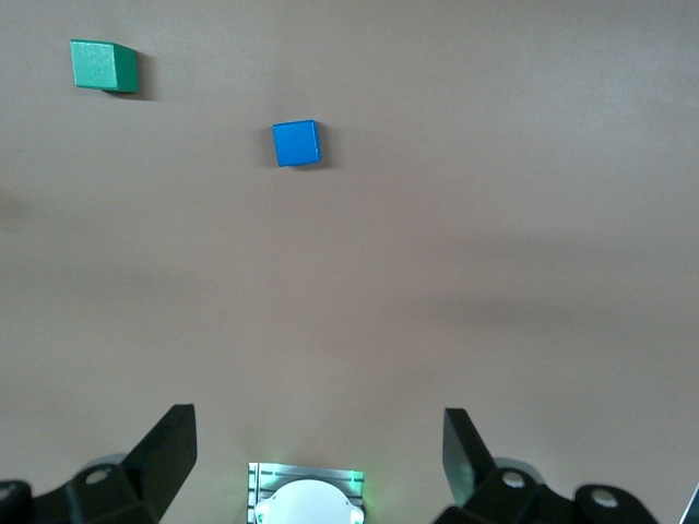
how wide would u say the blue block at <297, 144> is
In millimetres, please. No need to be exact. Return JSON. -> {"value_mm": 51}
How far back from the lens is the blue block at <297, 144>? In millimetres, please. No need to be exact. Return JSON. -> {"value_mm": 499}
